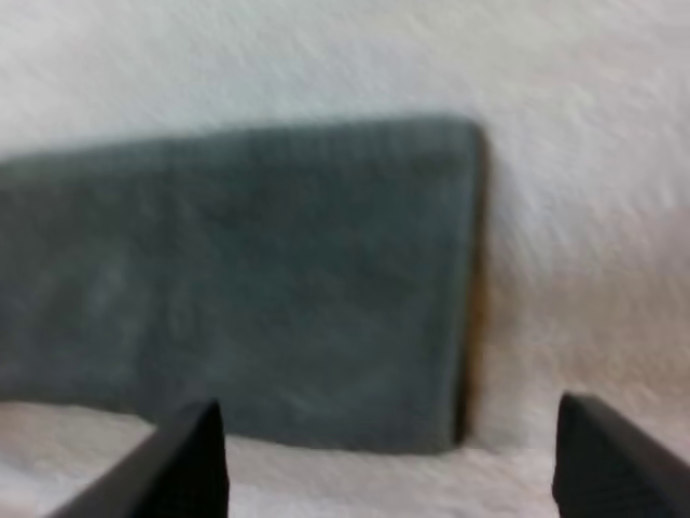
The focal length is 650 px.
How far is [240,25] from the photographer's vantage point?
1.079 feet

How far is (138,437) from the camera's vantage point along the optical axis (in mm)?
333

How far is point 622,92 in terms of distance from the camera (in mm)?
251

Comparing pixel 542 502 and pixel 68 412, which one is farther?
pixel 68 412

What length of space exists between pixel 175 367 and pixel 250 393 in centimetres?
4.6

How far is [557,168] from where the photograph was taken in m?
0.259

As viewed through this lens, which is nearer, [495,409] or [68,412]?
[495,409]

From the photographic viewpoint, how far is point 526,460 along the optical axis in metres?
0.255

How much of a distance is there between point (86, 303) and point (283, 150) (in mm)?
139

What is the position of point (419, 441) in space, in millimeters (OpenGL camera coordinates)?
(28, -72, -273)

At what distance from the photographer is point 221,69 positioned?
1.087ft

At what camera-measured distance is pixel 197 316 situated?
324 mm

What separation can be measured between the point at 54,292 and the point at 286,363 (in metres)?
0.151

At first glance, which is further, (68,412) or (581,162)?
(68,412)

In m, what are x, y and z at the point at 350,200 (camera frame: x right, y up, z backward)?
(-0.001, 0.031, -0.295)

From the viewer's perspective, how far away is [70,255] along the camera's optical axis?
36.2 cm

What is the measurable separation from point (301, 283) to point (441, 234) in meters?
0.070

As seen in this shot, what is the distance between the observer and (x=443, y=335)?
0.272 m

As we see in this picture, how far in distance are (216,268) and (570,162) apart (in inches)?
6.70

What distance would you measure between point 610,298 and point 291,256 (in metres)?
0.139

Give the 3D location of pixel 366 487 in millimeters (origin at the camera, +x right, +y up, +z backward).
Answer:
(6, -93, -281)
